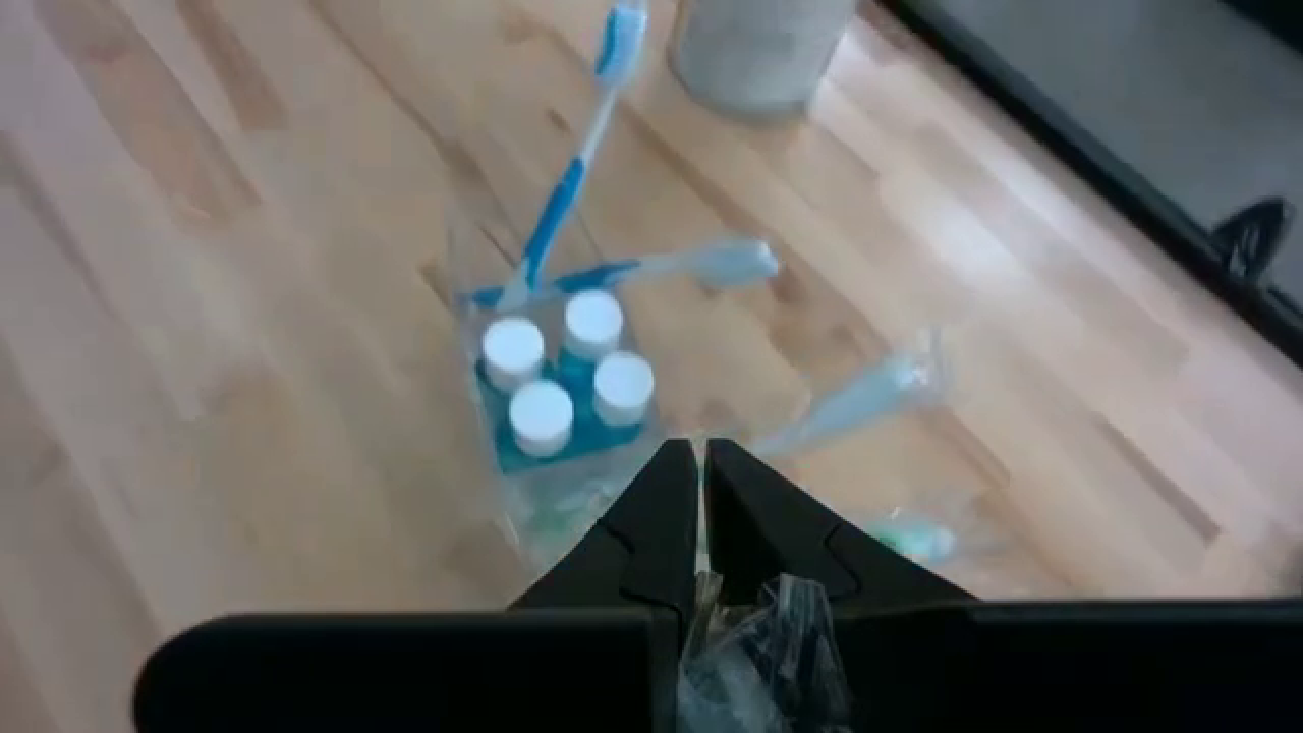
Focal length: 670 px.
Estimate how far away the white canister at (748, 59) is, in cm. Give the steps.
Real span ≈ 10.1 cm
Edge pixels: (670, 59), (829, 59)
Span in the image = 829 - 670 = 159 px
Distance from the camera = focal length × real span / span in the image = 670 × 10.1 / 159 = 42.6 cm
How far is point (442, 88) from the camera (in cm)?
41.7
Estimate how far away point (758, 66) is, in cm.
40.0
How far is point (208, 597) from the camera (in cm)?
28.4
